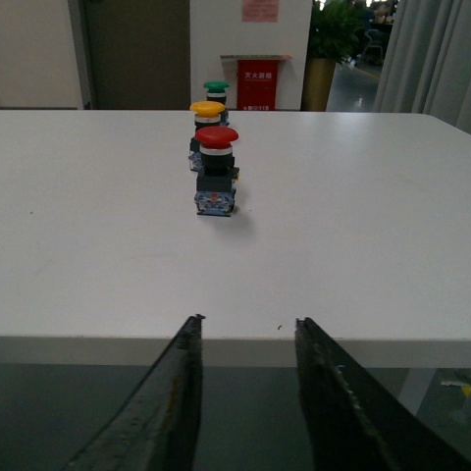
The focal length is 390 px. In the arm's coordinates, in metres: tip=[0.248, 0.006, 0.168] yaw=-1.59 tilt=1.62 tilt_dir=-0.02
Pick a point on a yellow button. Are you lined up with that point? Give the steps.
Yellow button: pixel (207, 110)
Where the gripper would land if lowered vertically: below the picture
Gap right in the picture ≈ -0.010 m
Gap up in the picture ≈ 0.368 m
Picture right, in the arm's axes = (cos(yaw), sin(yaw)) = (cos(-1.59), sin(-1.59)) = (-0.019, -1.000)
Picture up, in the arm's axes = (-sin(yaw), cos(yaw)) = (1.000, -0.019)
Move = gap right × picture right + gap up × picture up = -0.010 × (-0.019, -1.000) + 0.368 × (1.000, -0.019) = (0.368, 0.003) m
New position = tip + move = (0.248, 0.006) + (0.368, 0.003) = (0.616, 0.009) m
Distance to move = √(0.368² + 0.003²) = 0.368 m
Lined up (within 0.02 m)? 0.368 ≥ 0.02, so no
